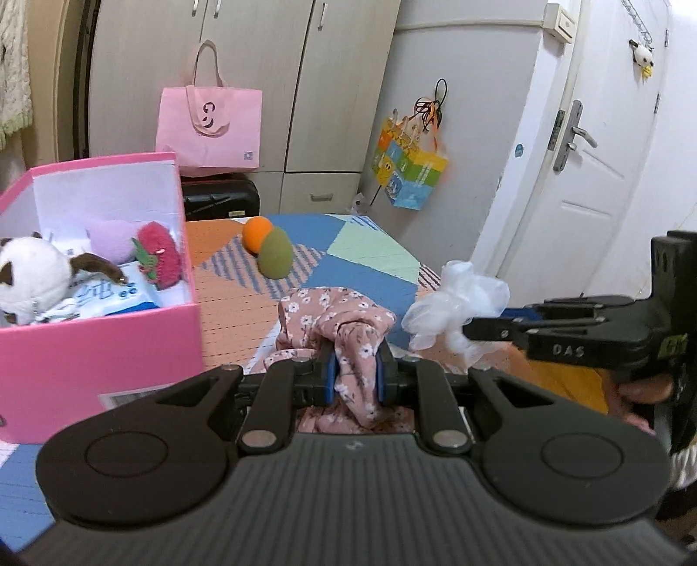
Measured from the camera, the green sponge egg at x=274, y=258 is 14 in away.
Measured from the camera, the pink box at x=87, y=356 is 4 in away.
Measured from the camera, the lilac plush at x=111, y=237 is 11 in away.
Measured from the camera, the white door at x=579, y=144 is 29 in away.
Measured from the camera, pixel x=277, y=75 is 36 in away.
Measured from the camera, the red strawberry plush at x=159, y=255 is 11 in away.
